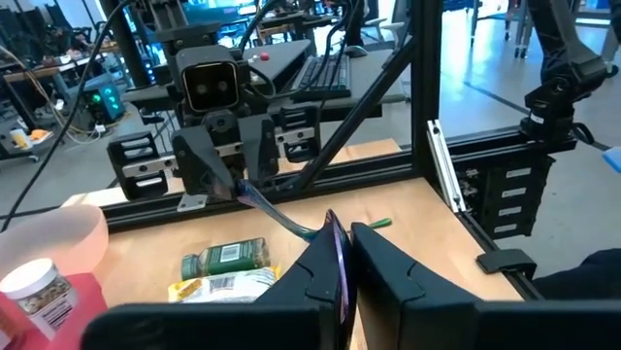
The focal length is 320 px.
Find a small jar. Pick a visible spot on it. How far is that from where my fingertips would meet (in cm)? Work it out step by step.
Where the fingertips would meet: pixel (342, 233), depth ≈ 11.0 cm
Small jar: pixel (33, 286), depth ≈ 31.2 cm
Forward = object depth − fingertip depth = 31.2 − 11.0 = 20.2 cm
Right of the fingertips ≈ -29.0 cm
Down from the fingertips ≈ 8.9 cm
Straight-line distance = √(forward² + right² + down²) = √(20.2² + (-29.0)² + 8.9²) = 36.4 cm
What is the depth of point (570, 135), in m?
0.551
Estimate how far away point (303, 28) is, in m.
3.076
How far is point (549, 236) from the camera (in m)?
1.474
